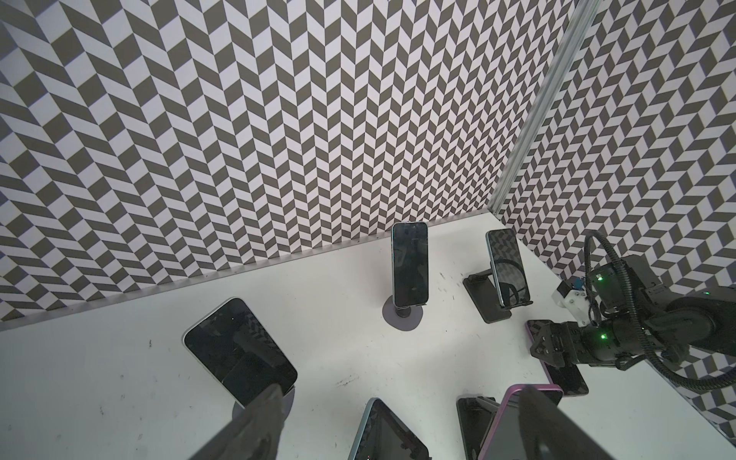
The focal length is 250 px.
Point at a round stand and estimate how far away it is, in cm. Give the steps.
Location: (404, 318)
Endpoints: (382, 308), (420, 321)
Size in the image = √((420 - 382)² + (321 - 308)²) = 40 px
Physical size ≈ 8.0 cm
Distance from the camera = focal length × physical size / size in the image = 250 × 8.0 / 40 = 50.0 cm
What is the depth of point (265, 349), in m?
0.340
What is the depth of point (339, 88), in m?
0.445
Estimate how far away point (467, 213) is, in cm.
85.8
